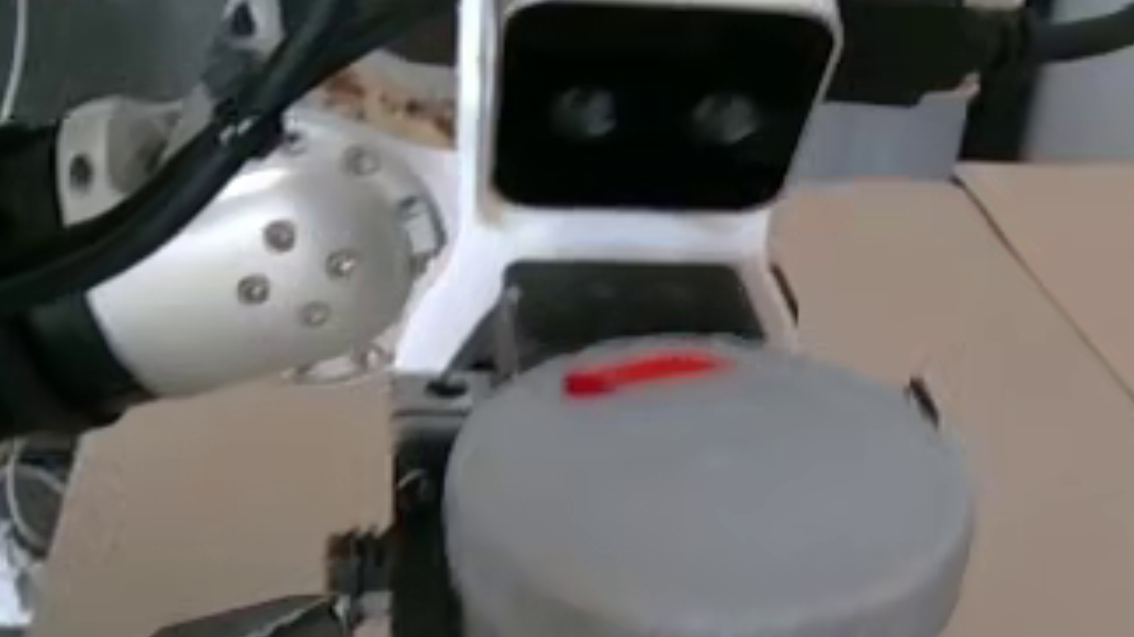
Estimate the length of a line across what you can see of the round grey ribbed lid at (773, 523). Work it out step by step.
Physical span ≈ 4.5 cm
Endpoints: (446, 523), (971, 523)
Span in pixels = 971 - 446 = 525 px
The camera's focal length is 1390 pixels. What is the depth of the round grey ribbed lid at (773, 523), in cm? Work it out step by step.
Depth = focal length × physical span / span in pixels = 1390 × 4.5 / 525 = 11.9 cm
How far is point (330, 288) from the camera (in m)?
0.255
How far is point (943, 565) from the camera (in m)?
0.113
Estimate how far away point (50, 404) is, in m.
0.266
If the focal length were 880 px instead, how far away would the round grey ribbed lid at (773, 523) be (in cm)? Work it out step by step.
Depth = focal length × physical span / span in pixels = 880 × 4.5 / 525 = 7.5 cm
